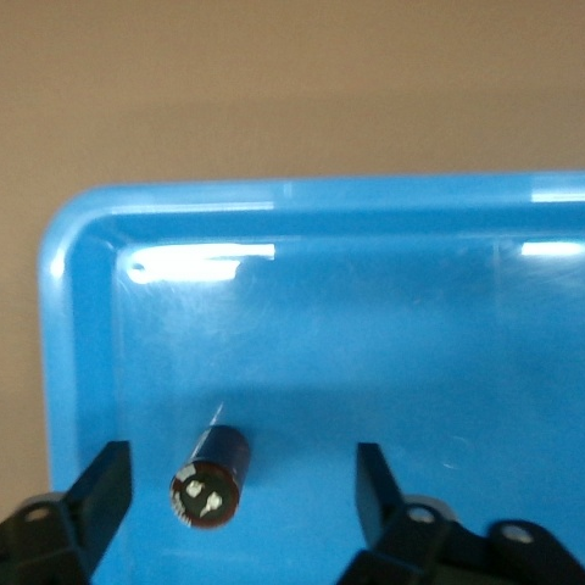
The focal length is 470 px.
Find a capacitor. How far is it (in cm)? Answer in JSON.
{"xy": [207, 484], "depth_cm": 18.6}
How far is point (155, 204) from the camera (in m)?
0.191
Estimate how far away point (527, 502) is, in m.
0.233
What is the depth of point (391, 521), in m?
0.110
